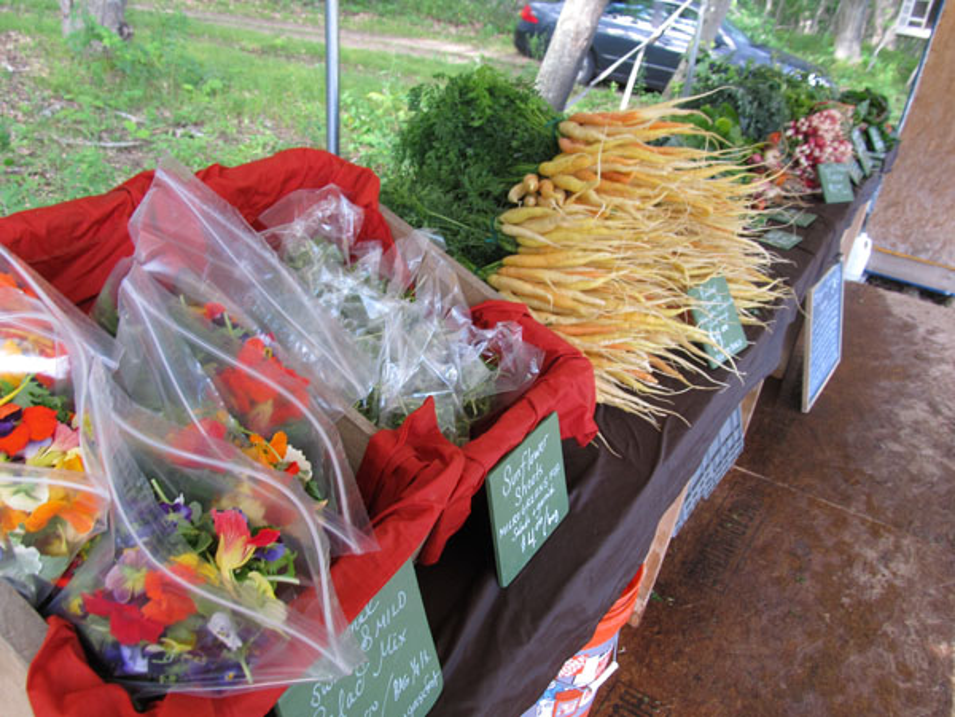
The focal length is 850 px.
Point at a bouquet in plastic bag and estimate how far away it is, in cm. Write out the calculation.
Location: (201, 566)
Opposite edges: (96, 375), (287, 681)
Apparent span = sqrt((287 - 96)^2 + (681 - 375)^2) = 361 px
True span: about 22.7 cm
Distance = focal length * true span / apparent span = 850 * 22.7 / 361 = 53.4 cm
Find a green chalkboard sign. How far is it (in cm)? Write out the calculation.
Location: (527, 497)
Opposite edges: (502, 587), (553, 413)
Apparent span = sqrt((553 - 502)^2 + (587 - 413)^2) = 181 px
True span: about 16.0 cm
Distance = focal length * true span / apparent span = 850 * 16.0 / 181 = 75.1 cm
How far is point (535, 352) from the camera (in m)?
0.842
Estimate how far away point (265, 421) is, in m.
0.649
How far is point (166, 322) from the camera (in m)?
0.644
